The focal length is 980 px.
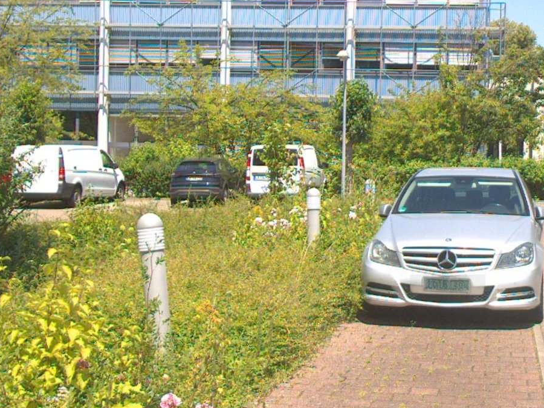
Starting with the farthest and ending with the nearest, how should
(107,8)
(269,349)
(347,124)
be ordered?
1. (107,8)
2. (347,124)
3. (269,349)

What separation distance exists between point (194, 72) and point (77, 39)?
7289 mm

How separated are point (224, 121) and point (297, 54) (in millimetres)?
16196

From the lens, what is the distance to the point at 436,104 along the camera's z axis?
34.7 metres

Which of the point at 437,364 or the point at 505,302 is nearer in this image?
the point at 437,364

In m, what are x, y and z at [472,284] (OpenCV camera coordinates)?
(1.83, 0.71, 8.85)

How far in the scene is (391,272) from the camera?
913cm

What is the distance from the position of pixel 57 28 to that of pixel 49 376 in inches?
1526

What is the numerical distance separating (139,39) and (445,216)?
40.0m

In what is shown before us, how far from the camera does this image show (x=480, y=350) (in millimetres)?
7940

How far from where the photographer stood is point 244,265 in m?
9.07

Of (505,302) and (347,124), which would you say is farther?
(347,124)

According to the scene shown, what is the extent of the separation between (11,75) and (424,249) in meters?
34.4

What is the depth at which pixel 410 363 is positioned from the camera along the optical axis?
299 inches

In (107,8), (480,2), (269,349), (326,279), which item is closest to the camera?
(269,349)

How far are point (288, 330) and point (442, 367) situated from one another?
121 centimetres

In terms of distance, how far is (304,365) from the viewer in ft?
24.4

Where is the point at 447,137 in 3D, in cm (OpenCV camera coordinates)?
(636, -229, 3501)

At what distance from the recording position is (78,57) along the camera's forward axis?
49.0 meters

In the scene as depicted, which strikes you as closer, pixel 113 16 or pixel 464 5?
pixel 464 5

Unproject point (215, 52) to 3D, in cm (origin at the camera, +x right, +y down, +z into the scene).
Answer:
(-269, -696, 4728)

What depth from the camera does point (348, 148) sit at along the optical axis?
103 feet

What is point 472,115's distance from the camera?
34011mm
